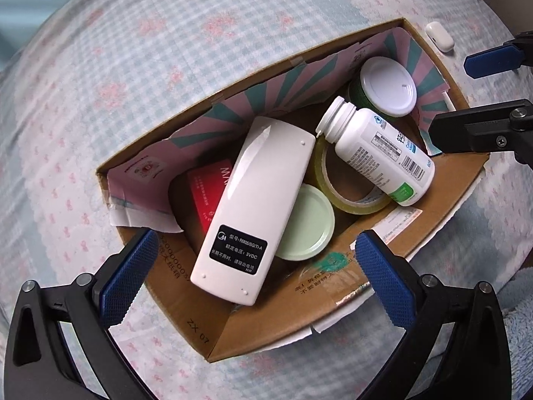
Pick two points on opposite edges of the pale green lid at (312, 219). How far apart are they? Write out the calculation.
Physical size ≈ 6.6 cm
Opposite edges: (297, 261), (323, 193)
Apparent size = sqrt((323 - 297)^2 + (261 - 193)^2) = 73 px
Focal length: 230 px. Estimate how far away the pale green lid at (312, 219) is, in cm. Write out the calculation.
Distance from the camera = focal length * physical size / apparent size = 230 * 6.6 / 73 = 20.8 cm
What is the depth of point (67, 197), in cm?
24.9
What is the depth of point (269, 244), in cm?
17.7
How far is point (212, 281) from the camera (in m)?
0.17
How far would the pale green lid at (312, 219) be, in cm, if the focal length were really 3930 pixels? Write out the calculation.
Distance from the camera = focal length * physical size / apparent size = 3930 * 6.6 / 73 = 355.3 cm
